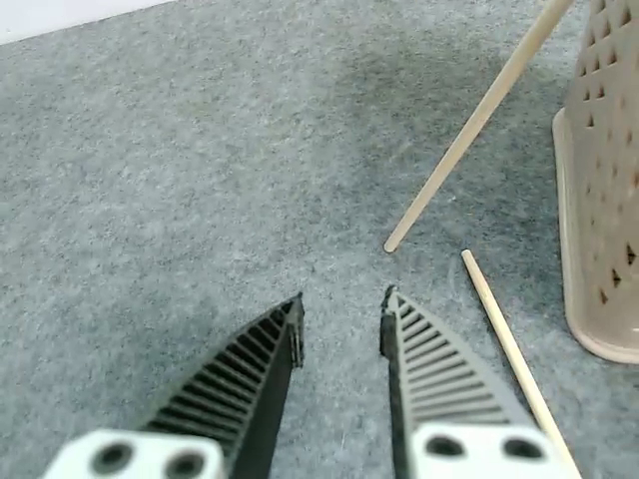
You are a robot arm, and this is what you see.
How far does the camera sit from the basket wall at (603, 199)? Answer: From the lens, the basket wall at (603, 199) is about 16.1 centimeters away.
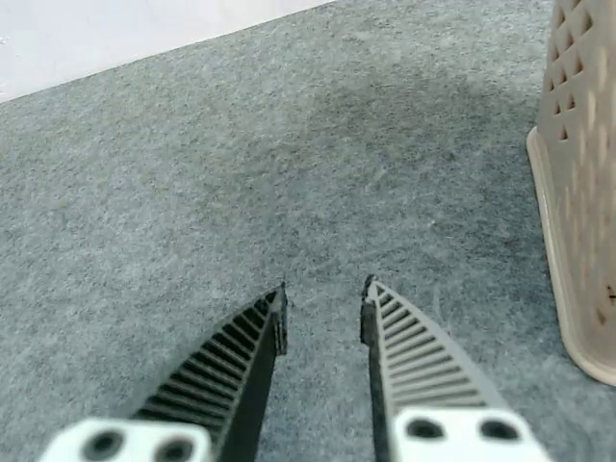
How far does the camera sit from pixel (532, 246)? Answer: From the lens, pixel (532, 246) is about 20.0 centimeters away.
